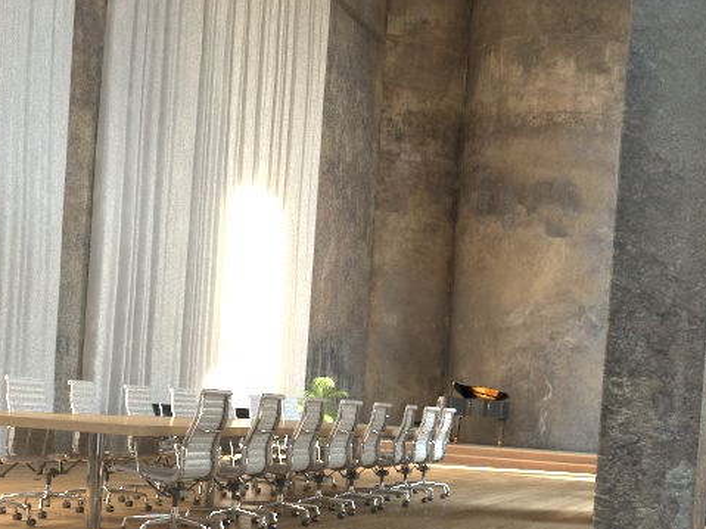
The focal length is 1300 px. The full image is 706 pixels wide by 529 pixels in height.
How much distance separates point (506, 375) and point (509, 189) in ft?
12.9

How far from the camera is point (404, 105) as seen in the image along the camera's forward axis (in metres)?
29.2

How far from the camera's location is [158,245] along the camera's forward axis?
18.9 m

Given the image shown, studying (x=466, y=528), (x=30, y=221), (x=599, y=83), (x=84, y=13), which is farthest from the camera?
(x=599, y=83)

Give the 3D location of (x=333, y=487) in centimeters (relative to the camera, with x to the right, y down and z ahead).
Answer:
(-23, 256, 1491)

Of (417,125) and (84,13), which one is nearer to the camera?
(84,13)

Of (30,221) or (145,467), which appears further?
(30,221)

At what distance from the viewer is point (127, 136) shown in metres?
18.3

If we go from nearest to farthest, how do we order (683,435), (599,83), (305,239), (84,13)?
(683,435)
(84,13)
(305,239)
(599,83)

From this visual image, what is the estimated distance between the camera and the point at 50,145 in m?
16.5

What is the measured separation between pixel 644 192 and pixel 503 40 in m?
23.3

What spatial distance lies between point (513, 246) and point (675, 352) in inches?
871

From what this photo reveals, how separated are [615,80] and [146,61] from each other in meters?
12.2

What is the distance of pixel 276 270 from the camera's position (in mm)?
23072

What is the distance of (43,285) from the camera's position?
16303 millimetres

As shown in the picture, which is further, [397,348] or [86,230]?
[397,348]

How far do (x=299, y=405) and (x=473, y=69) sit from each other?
10.0 metres

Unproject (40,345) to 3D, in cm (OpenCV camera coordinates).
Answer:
(-375, 102, 1626)

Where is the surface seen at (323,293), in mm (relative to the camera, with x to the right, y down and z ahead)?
(-564, 599, 25925)

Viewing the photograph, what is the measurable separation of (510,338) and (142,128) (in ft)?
37.0

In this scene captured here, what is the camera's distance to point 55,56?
1656 centimetres

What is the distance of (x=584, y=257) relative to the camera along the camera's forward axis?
89.0ft

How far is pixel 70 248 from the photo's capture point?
17.2 metres
